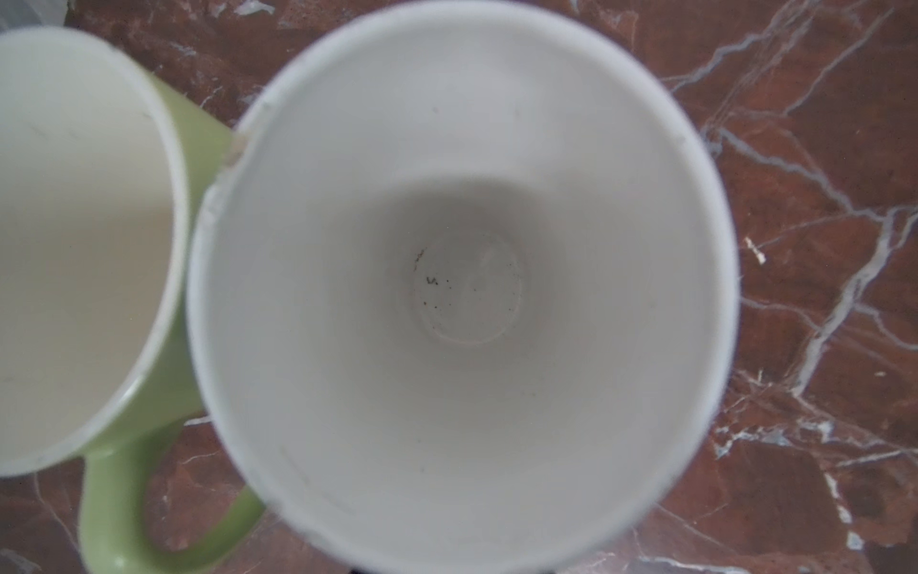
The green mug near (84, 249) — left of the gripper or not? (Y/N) Y
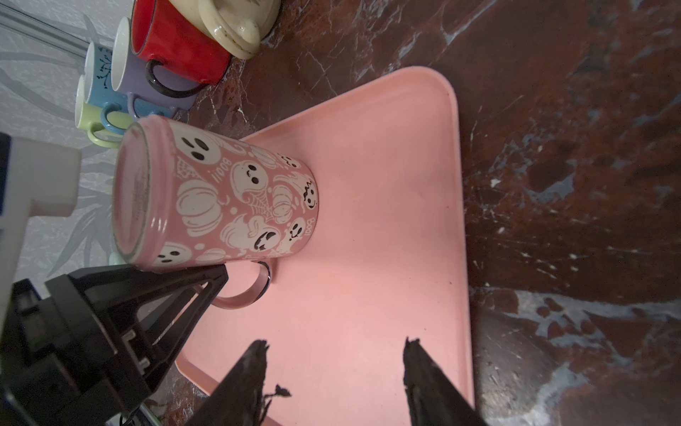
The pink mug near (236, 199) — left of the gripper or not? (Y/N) Y
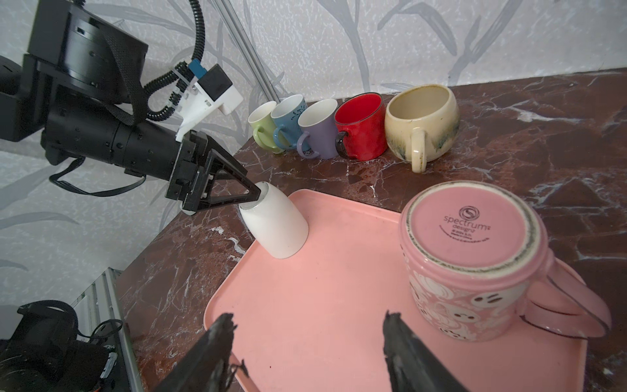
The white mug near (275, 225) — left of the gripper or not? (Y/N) Y
